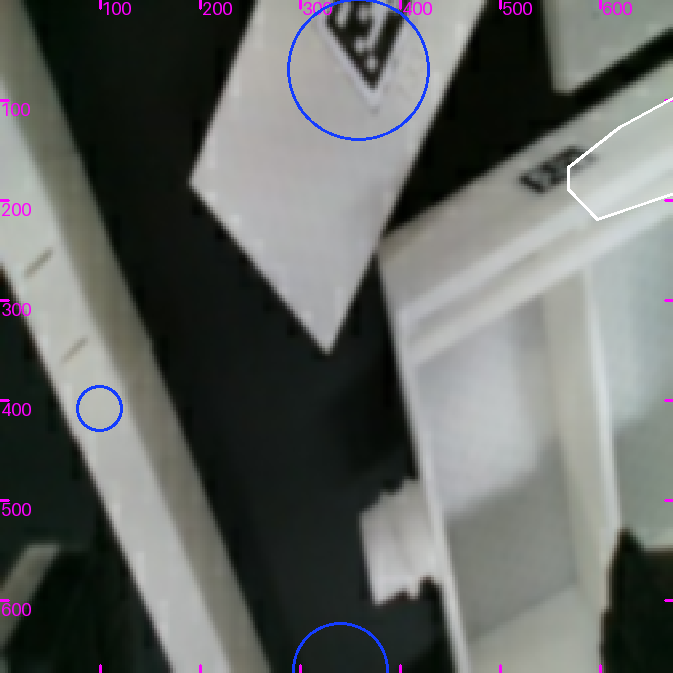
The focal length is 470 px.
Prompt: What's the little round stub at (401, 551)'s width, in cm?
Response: 2.4 cm

